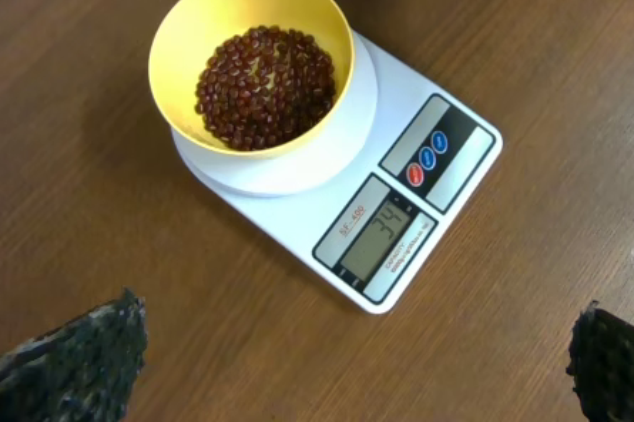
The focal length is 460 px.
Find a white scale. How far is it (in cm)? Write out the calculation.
Pixel: (356, 200)
Edge pixels: (270, 234), (401, 63)
Size in the image = √((401 − 270)² + (234 − 63)²) = 215 px
Actual size ≈ 15.1 cm
Depth = focal length × actual size ÷ size in the image = 460 × 15.1 ÷ 215 = 32.3 cm
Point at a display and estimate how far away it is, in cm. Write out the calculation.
Pixel: (388, 223)
Edge pixels: (351, 273), (399, 208)
Size in the image = √((399 − 351)² + (273 − 208)²) = 81 px
Actual size ≈ 5.2 cm
Depth = focal length × actual size ÷ size in the image = 460 × 5.2 ÷ 81 = 29.5 cm
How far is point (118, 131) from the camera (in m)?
0.348
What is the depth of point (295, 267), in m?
0.317
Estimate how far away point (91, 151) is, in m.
0.344
